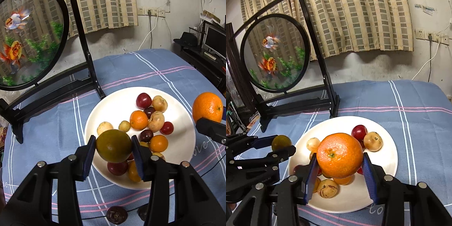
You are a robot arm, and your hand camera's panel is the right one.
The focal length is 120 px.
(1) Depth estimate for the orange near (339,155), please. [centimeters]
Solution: about 9.6 cm
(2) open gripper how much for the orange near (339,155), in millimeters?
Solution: about 41 mm
